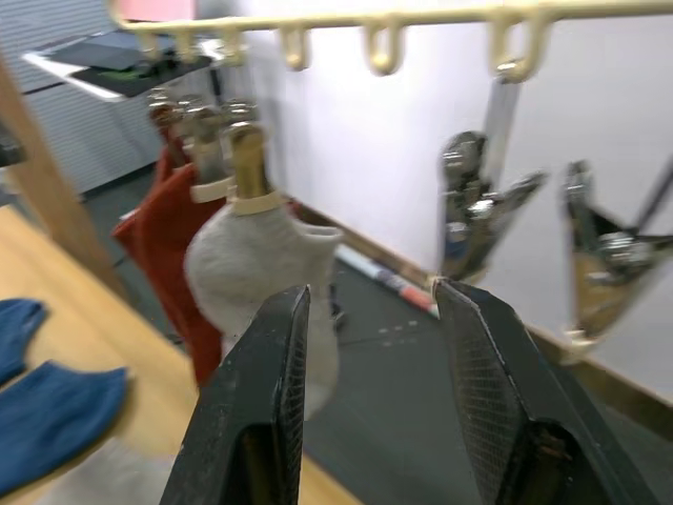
From where this photo was taken, how far away is the spot at pixel <7, 456> in centimetres?

26.5 centimeters.

Give me the direct distance from the spot at pixel <177, 394> to the spot at pixel <7, 456>. Report lengths in centimetres.

10.7 centimeters.

How much extra depth does the spot at pixel <177, 394> have over the spot at pixel <284, 375> in centimetres?

23.5 centimeters.

